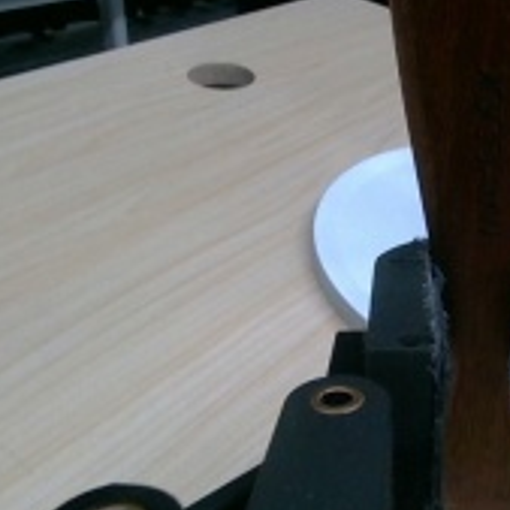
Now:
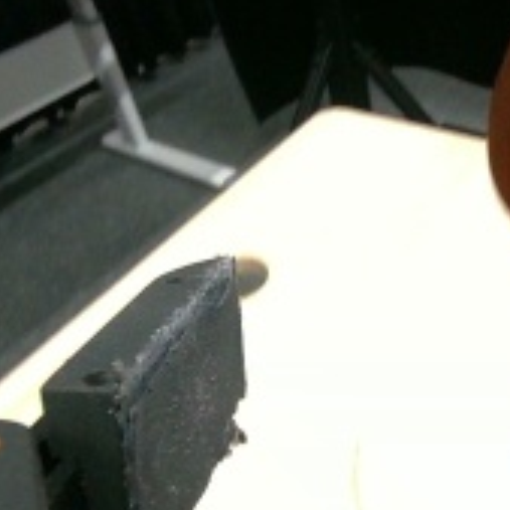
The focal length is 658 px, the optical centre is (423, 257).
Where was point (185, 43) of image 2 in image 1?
[191, 2]
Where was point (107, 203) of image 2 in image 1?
hidden
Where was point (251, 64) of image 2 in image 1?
hidden
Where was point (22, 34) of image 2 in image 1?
out of view
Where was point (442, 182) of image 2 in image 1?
hidden
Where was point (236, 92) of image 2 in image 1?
hidden
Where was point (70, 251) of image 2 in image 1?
hidden
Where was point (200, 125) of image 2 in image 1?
hidden
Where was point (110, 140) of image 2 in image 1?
hidden
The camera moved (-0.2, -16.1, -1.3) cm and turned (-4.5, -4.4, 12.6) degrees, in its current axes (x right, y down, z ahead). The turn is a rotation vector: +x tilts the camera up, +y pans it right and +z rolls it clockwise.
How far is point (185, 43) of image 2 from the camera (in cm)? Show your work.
Match in image 1: (191, 2)
Lens distortion: small
Corrected for the turn = (191, 2) rotated by (4.5, 4.4, -12.6) degrees = (185, 1)
Parallax in y = 1 - 43 = -42 px
Pixels from centre = 1 - 257 = -256 px
Depth = (focal length * move down - pixels from centre * move ahead) / parallax = (658 * (-16.1) - (-256) * (-1.3)) / (-42) = (-10593.8 - 332.8) / (-42) = -10926.6 / (-42) = 260.2 cm
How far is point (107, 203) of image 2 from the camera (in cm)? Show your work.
Match in image 1: hidden, so can't triangulate
Estimated depth ~ 183.5 cm
